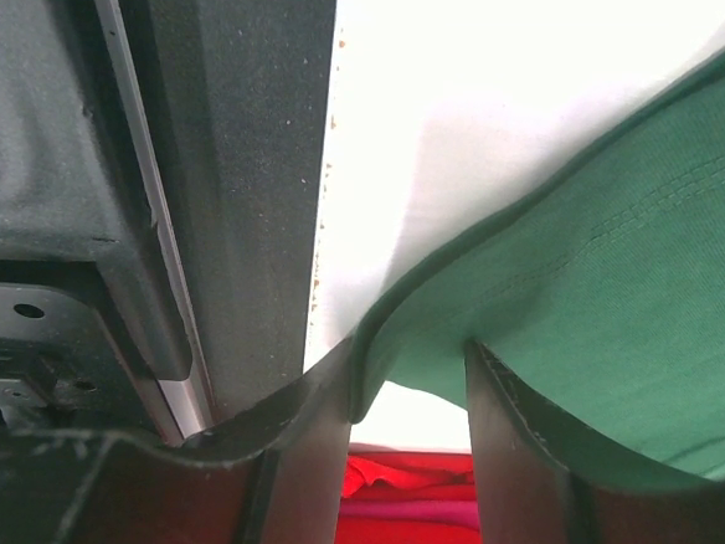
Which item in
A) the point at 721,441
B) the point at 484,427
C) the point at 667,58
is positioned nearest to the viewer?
the point at 667,58

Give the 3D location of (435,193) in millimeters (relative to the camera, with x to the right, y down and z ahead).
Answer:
(16, -17, 104)

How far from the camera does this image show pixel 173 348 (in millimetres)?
142

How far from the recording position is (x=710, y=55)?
82 millimetres

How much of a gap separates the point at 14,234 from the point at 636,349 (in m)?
0.16

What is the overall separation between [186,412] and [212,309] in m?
0.06

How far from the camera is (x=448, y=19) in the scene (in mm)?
76

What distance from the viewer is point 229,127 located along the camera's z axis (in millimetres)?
98

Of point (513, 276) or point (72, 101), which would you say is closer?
point (72, 101)

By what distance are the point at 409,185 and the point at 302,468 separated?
0.06 metres

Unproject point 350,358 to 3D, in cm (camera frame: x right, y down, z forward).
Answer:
(-0.3, 2.4, 13.5)

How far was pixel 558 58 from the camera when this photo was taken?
81 millimetres

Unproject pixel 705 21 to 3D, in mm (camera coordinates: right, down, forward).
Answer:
(56, -40, 77)

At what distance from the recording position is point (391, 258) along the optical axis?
0.12 meters

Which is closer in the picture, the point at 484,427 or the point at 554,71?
the point at 554,71

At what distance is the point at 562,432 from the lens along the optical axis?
0.264 ft

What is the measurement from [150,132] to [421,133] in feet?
0.18

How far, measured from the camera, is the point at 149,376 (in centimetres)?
14.9

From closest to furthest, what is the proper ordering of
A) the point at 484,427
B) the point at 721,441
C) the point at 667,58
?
the point at 667,58
the point at 484,427
the point at 721,441

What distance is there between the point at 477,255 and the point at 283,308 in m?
0.06

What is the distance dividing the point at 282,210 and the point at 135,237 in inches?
1.28

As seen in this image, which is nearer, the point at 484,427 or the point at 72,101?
the point at 72,101

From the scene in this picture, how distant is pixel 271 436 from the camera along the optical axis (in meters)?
0.08
